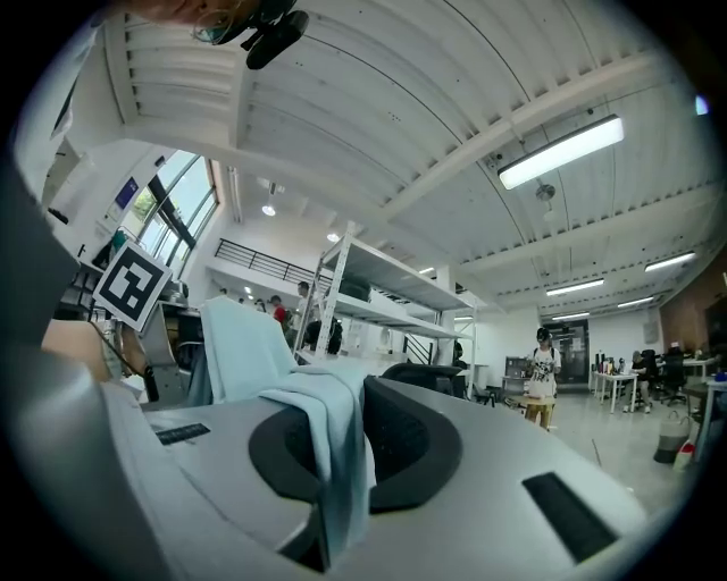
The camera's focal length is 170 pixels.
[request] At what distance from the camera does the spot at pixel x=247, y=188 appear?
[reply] Looks like 16 feet.
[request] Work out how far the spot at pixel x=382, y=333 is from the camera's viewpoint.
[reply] I'd say 17 feet.
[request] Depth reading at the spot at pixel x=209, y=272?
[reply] I'd estimate 19 feet.
